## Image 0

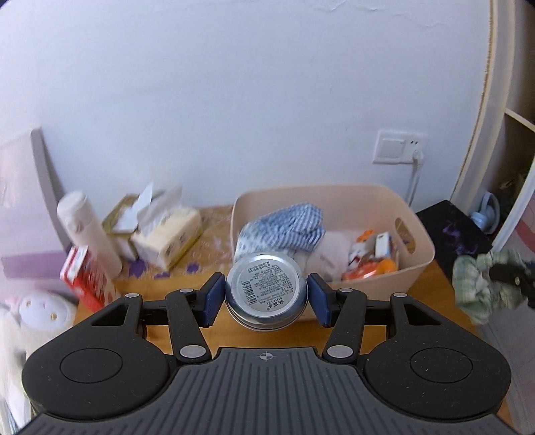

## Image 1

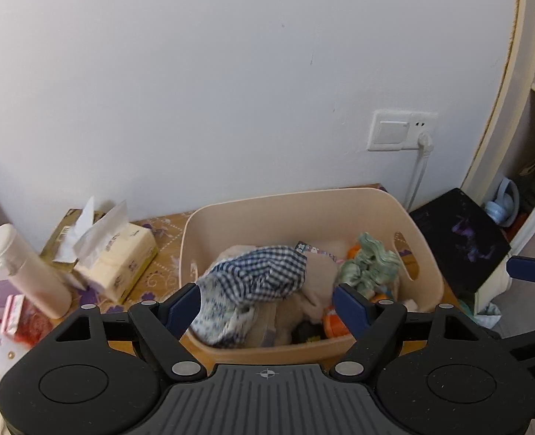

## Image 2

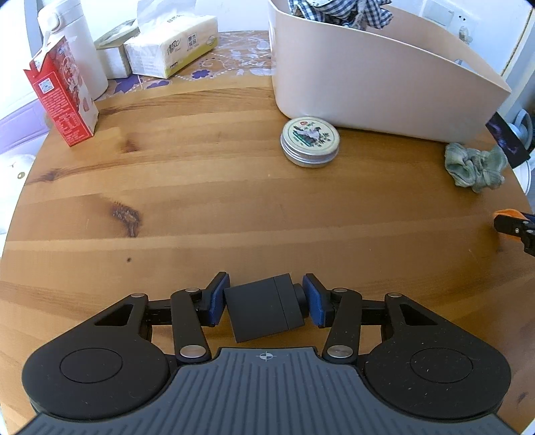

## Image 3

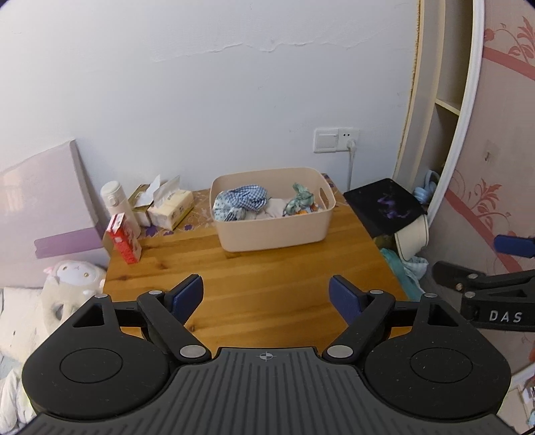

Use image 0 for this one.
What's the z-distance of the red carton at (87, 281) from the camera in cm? 28.6 cm
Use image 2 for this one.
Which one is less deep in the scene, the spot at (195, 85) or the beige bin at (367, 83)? the beige bin at (367, 83)
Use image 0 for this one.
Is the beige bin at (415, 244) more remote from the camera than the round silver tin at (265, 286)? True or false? true
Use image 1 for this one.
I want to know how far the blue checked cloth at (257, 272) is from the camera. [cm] 27.3 cm
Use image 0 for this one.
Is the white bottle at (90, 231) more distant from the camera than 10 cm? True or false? true
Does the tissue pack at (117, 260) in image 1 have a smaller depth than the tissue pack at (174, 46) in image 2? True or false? false
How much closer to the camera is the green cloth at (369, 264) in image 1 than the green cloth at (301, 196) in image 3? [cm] 27.7 cm
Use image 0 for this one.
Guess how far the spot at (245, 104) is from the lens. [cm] 44.7 cm
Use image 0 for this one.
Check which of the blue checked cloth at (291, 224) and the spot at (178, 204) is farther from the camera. the spot at (178, 204)
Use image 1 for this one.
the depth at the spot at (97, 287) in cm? 36.2 cm
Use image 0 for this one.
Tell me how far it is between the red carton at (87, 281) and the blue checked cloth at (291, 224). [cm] 30.7 cm
